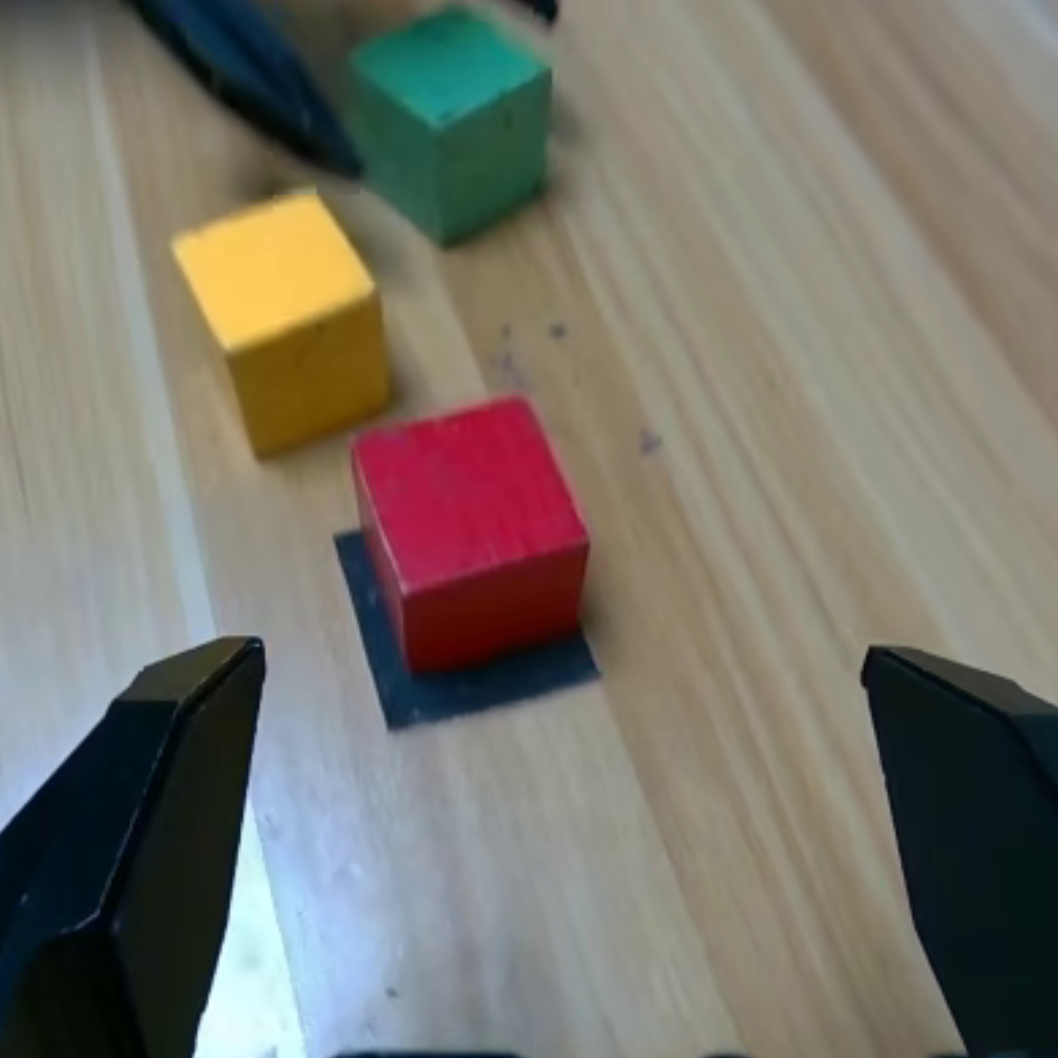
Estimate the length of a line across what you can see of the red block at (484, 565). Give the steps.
Real size ≈ 5.3 cm
Opposite edges: (444, 415), (508, 650)
Apparent size = √((508 - 444)² + (650 - 415)²) = 244 px
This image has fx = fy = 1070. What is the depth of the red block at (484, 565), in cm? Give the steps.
Depth = focal length × real size / apparent size = 1070 × 5.3 / 244 = 23.2 cm
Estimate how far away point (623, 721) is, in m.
0.24
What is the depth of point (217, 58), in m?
0.27
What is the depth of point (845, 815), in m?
0.23
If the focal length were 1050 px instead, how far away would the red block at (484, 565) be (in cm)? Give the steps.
Depth = focal length × real size / apparent size = 1050 × 5.3 / 244 = 22.8 cm
